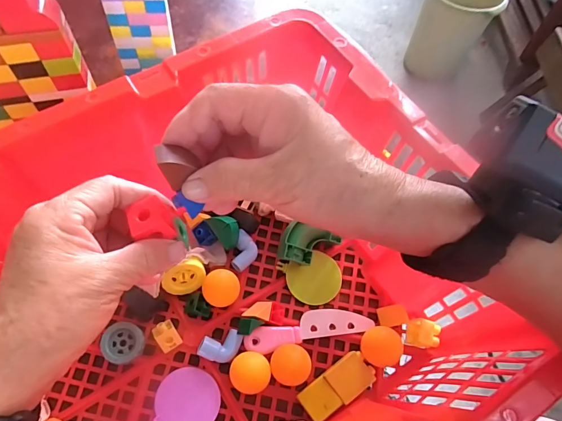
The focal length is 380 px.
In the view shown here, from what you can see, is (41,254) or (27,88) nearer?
(41,254)

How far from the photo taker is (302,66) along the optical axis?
0.38m

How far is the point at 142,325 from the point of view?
14.12 inches

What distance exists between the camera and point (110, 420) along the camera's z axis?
0.32m

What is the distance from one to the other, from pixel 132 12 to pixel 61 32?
109 millimetres

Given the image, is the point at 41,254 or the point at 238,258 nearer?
the point at 41,254

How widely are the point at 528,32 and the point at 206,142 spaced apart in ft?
4.79

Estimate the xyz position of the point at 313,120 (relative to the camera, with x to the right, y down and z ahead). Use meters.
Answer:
(0.014, -0.042, 0.192)

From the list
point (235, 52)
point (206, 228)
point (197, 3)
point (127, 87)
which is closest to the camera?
point (127, 87)

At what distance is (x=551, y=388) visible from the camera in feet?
0.73

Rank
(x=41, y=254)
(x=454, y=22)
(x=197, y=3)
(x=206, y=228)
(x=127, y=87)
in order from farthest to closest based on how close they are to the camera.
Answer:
(x=454, y=22)
(x=197, y=3)
(x=206, y=228)
(x=127, y=87)
(x=41, y=254)

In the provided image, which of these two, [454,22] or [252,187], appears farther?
[454,22]

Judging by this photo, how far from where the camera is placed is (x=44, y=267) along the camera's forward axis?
0.17m

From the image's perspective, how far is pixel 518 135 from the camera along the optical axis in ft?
0.57

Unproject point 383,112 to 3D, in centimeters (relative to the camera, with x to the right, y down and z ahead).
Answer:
(7.9, -7.6, 32.1)

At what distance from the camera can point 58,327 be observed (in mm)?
165

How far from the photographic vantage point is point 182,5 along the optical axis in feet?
2.06

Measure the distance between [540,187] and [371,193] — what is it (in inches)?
2.78

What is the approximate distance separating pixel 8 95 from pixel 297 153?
374 millimetres

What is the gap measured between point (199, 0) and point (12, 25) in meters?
0.35

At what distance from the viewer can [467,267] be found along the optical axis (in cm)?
20.7

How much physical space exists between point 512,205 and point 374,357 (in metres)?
0.22

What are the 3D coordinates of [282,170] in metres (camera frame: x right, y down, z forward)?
(0.000, -0.019, 0.190)
